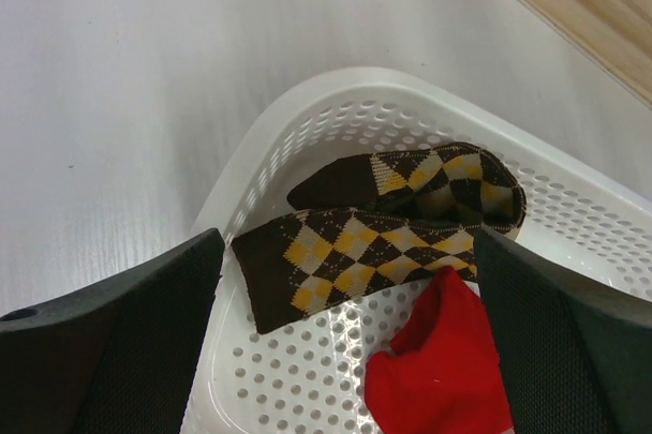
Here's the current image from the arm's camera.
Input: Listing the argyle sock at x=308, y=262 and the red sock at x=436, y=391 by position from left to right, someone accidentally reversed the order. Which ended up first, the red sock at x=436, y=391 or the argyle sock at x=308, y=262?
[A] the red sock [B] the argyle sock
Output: A
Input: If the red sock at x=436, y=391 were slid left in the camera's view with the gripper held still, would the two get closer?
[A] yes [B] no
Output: A
